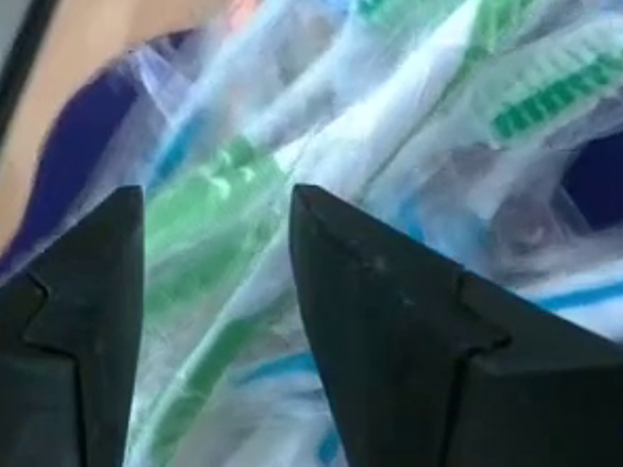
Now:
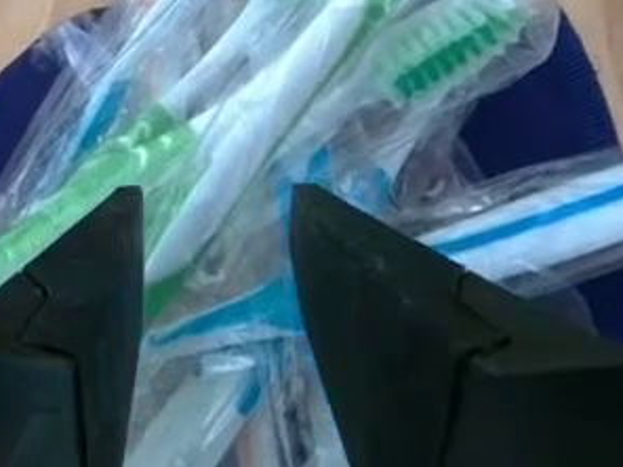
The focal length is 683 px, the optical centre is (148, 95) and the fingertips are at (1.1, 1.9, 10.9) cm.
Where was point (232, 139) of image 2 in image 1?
[320, 175]
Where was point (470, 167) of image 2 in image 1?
[575, 216]
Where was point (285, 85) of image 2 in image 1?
[378, 122]
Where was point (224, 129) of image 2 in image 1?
[311, 164]
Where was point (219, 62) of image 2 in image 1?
[306, 94]
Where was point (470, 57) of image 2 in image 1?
[578, 98]
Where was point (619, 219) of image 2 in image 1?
out of view
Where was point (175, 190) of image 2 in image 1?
[259, 225]
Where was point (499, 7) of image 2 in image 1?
[612, 45]
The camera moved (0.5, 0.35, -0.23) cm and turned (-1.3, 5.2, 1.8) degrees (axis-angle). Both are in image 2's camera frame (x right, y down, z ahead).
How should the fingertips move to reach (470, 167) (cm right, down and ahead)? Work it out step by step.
Match in image 1: (575, 216)
Lens distortion: small, but the point shifts too little to triangulate reliably
Depth by eye: about 15.5 cm
Right of the camera = (x - centre x) * depth / focal length = (470 - 148) * 15.5 / 683 = 7.3 cm
Down from the camera = (y - centre y) * depth / focal length = (167 - 95) * 15.5 / 683 = 1.6 cm
From the fingertips = (right, down, depth) - fingertips = (7.3, 1.6, 15.5) - (1.1, 1.9, 10.9) = (6.2, -0.3, 4.6) cm
Would the fingertips close on that exact spot? no
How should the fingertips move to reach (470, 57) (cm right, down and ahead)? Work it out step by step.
Match in image 1: (578, 98)
Lens distortion: small, but the point shifts too little to triangulate reliably
Depth by eye: about 12.6 cm
Right of the camera = (x - centre x) * depth / focal length = (470 - 148) * 12.6 / 683 = 5.9 cm
Down from the camera = (y - centre y) * depth / focal length = (57 - 95) * 12.6 / 683 = -0.7 cm
From the fingertips = (right, down, depth) - fingertips = (5.9, -0.7, 12.6) - (1.1, 1.9, 10.9) = (4.8, -2.6, 1.7) cm
Would the fingertips close on that exact spot? no
